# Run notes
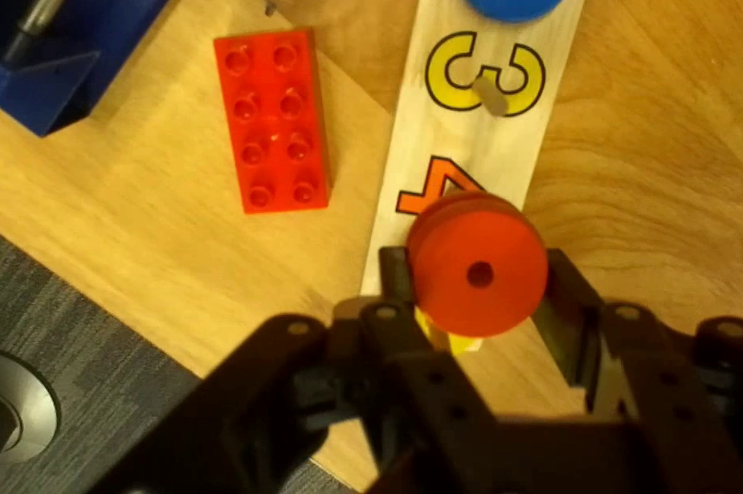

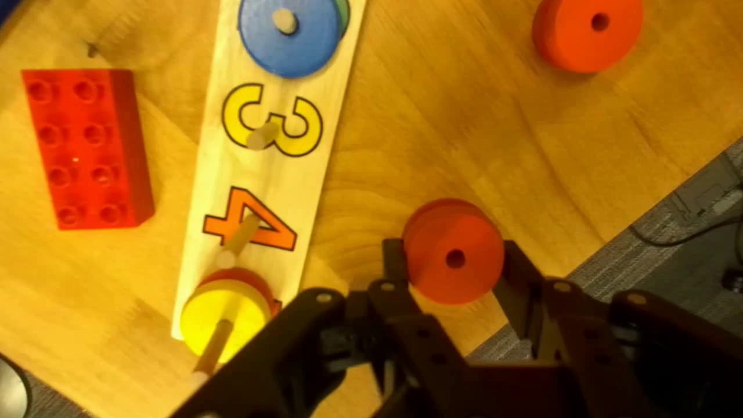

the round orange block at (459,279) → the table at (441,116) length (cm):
7.5
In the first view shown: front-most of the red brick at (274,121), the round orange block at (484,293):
round orange block
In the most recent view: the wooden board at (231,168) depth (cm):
18.0
